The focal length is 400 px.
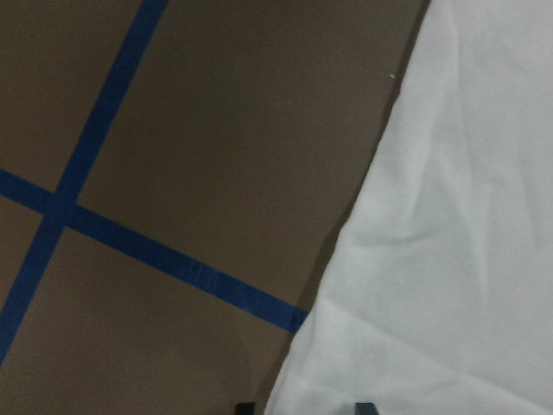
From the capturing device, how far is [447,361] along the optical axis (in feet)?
0.506

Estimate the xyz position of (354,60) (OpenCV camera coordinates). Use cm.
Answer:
(3.1, -5.9, 16.0)

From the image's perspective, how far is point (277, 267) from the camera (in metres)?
0.159

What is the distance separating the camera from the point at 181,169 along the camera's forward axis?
16.2 cm

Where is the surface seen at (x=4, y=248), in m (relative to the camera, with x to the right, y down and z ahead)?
(-0.112, 0.016, 0.164)

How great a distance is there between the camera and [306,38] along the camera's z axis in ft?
0.528

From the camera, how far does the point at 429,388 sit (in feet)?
0.505

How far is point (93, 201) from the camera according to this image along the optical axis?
0.535ft

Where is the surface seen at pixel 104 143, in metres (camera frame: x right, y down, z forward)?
(-0.070, -0.027, 0.164)

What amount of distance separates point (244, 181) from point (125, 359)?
0.278 feet

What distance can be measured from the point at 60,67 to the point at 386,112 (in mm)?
135

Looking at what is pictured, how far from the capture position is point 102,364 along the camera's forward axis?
0.525 feet

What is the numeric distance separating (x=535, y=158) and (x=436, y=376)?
9.3cm

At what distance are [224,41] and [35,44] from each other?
0.261ft

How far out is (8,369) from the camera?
6.39 inches

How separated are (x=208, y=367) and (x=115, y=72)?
125mm

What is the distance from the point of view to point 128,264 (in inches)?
6.35

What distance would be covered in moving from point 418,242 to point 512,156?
0.050 m
